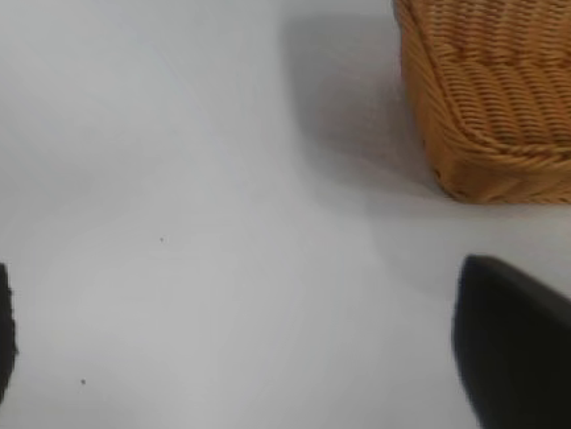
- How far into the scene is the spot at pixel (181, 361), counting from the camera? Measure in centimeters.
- 37.6 cm
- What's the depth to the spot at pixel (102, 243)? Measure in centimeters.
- 41.2 cm
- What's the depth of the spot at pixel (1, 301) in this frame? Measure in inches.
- 4.6 in
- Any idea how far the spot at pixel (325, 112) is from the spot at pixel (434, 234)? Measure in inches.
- 4.8 in
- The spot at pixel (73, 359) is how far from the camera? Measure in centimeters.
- 36.8 cm
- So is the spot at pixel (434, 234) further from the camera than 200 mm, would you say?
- yes
